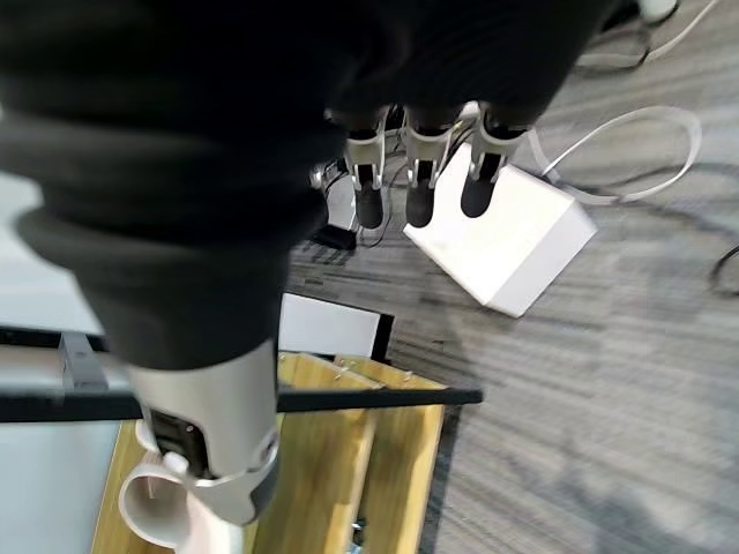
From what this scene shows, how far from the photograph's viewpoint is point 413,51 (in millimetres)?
62

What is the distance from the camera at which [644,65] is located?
631mm

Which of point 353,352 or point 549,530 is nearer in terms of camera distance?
point 549,530

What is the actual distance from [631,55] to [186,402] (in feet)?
2.995

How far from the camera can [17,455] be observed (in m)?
0.459

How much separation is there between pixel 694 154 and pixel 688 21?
9.74 inches

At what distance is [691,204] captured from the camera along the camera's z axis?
55.2 centimetres

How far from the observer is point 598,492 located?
565 mm

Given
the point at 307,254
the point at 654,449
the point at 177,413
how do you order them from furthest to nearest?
the point at 307,254
the point at 654,449
the point at 177,413

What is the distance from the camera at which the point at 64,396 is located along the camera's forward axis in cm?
26.8

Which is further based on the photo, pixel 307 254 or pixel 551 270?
pixel 307 254

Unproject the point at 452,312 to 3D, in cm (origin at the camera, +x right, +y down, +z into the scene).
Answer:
(22.4, 3.7, 82.1)

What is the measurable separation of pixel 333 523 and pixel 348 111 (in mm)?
611

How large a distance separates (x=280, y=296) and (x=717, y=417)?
0.678 m

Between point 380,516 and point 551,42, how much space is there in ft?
2.644

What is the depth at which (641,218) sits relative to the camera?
1.956ft

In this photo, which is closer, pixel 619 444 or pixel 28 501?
pixel 28 501

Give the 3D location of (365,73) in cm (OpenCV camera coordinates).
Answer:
(0.2, -3.8, 6.3)

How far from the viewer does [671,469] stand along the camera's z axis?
1.672ft

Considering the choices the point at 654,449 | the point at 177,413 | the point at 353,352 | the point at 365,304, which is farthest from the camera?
the point at 365,304

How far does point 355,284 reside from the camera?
107.7cm

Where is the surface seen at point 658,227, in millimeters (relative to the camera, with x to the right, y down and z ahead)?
(486, -108, 578)

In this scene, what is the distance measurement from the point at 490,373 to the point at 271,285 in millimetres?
744
